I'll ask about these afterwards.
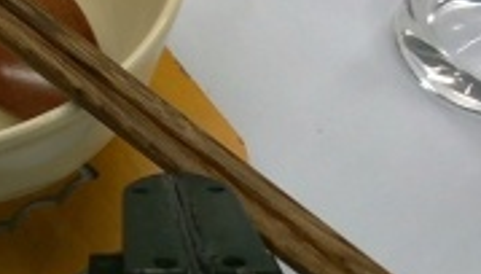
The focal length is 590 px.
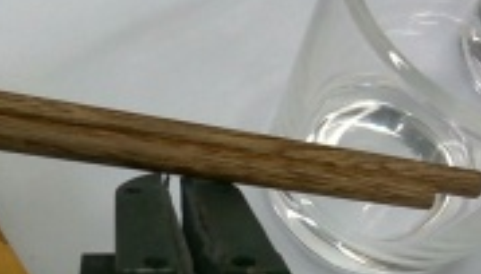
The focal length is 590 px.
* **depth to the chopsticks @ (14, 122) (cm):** 9
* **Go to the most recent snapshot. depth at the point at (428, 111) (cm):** 11
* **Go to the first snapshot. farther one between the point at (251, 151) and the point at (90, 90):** point at (251, 151)
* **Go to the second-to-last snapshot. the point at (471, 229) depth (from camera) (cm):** 20
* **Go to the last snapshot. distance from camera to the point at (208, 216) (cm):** 9
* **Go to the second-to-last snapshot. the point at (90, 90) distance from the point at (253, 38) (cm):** 13
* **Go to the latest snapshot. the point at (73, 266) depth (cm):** 16
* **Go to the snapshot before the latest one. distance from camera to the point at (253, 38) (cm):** 22
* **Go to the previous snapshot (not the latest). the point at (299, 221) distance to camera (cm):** 11
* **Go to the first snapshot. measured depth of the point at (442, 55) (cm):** 21
